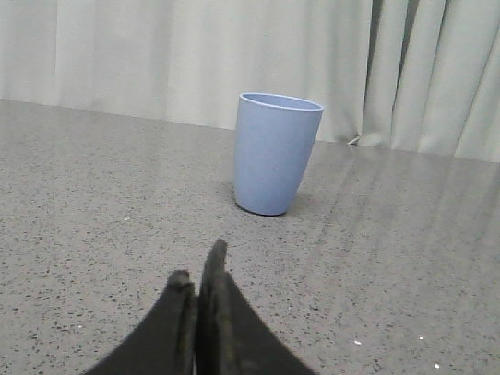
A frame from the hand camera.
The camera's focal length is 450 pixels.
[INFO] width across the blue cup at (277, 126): 2.7 inches
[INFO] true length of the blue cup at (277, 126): 4.8 inches
